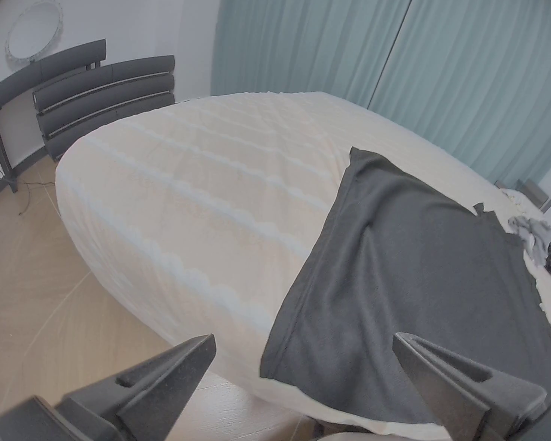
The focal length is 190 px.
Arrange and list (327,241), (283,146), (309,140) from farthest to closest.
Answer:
(309,140) → (283,146) → (327,241)

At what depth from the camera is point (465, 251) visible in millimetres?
215

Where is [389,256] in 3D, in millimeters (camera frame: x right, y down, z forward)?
(122, 36, 182)

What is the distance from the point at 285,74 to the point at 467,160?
1691mm

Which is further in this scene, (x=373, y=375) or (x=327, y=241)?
(x=327, y=241)

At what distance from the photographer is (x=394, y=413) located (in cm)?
9.2

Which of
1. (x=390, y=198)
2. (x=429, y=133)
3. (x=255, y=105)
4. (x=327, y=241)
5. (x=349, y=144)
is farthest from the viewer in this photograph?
(x=429, y=133)

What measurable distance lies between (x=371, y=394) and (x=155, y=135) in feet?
1.46

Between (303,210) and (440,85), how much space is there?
1673 millimetres

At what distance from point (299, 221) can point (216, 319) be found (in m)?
0.12

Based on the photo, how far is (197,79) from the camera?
1756mm

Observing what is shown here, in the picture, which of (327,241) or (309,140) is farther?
(309,140)

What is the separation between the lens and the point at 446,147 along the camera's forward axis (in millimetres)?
1137

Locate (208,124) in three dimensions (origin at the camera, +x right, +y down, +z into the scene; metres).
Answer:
(-0.131, -0.186, 0.356)

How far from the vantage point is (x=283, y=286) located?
0.15m

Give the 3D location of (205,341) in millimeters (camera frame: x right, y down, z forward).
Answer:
(-37, 59, 84)

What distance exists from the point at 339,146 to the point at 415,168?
0.24 metres

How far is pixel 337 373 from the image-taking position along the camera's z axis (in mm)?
113

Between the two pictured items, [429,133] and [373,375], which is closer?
[373,375]

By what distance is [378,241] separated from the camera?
19.2 centimetres

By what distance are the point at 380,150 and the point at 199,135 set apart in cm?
42.2

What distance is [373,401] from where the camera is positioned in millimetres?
101

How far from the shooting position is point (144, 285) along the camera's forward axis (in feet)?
0.56
